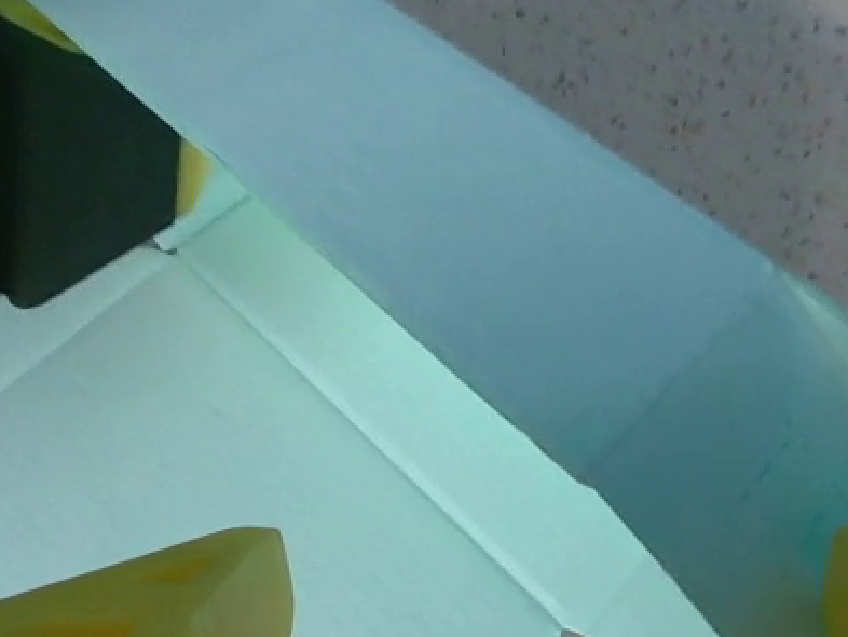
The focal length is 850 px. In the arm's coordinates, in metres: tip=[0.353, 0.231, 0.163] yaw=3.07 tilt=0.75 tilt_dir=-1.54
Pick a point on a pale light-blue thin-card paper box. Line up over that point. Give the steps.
Pale light-blue thin-card paper box: pixel (523, 402)
Spot straight below the gripper: (597, 533)
Gap right in the picture: about -0.002 m
Gap up in the picture: about 0.018 m
Picture right, in the arm's axes = (cos(yaw), sin(yaw)) = (cos(3.07), sin(3.07)) = (-0.997, 0.072)
Picture up, in the arm's axes = (-sin(yaw), cos(yaw)) = (-0.072, -0.997)
Move = gap right * picture right + gap up * picture up = -0.002 * (-0.997, 0.072) + 0.018 * (-0.072, -0.997) = (0.001, -0.018) m
Target = tip + move = (0.353, 0.231) + (0.001, -0.018) = (0.354, 0.213) m
Distance to move = sqrt(0.001^2 + (-0.018)^2) = 0.018 m
Lined up before moving (within 0.02 m)? 0.018 < 0.02, so yes
